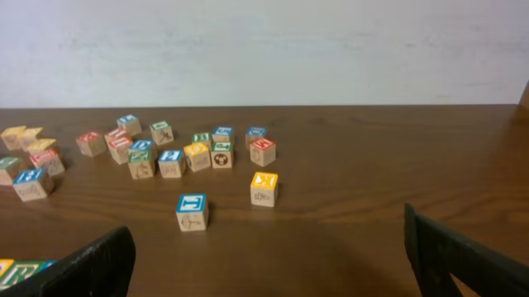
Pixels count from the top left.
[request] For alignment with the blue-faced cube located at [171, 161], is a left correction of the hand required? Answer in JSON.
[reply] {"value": true}
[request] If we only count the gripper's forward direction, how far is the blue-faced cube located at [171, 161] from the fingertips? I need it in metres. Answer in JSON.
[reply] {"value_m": 0.264}
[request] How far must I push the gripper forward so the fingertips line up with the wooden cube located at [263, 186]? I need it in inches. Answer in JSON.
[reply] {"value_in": 8.2}
